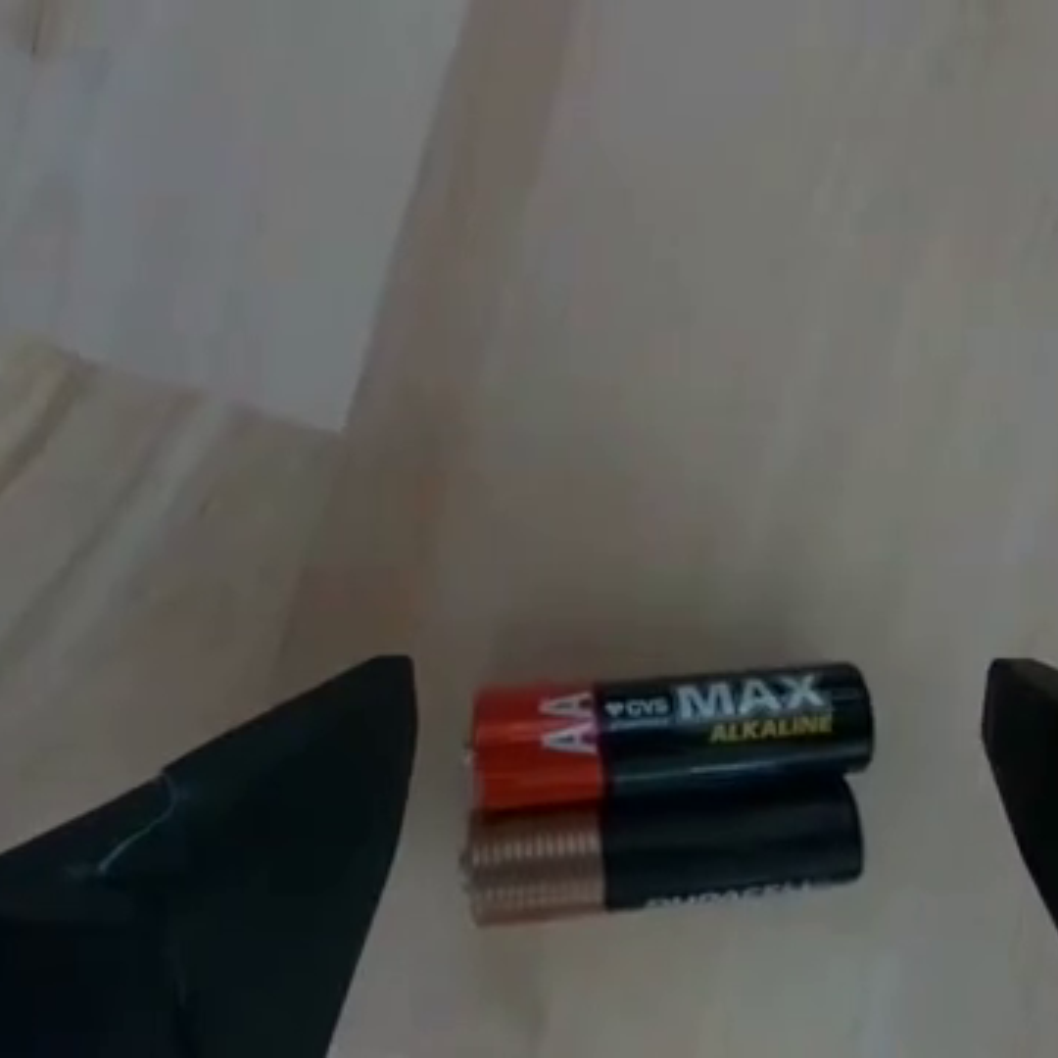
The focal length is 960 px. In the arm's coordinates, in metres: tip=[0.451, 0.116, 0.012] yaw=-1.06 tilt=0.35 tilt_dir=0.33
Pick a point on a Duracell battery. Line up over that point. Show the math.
Duracell battery: pixel (709, 847)
Spot straight below the gripper: (691, 691)
Error right in the image ≈ 0.002 m
Error up in the image ≈ -0.018 m
Image right, in the arm's axes = (cos(yaw), sin(yaw)) = (cos(-1.06), sin(-1.06)) = (0.489, -0.872)
Image up, in the arm's axes = (-sin(yaw), cos(yaw)) = (0.872, 0.489)
Move = error right × image right + error up × image up = 0.002 × (0.489, -0.872) + (-0.018) × (0.872, 0.489) = (-0.015, -0.011) m
New position = tip + move = (0.451, 0.116) + (-0.015, -0.011) = (0.436, 0.105) m
Distance to move = √((-0.015)² + (-0.011)²) = 0.019 m
Lined up already (within 0.02 m)? 0.019 < 0.02, so yes
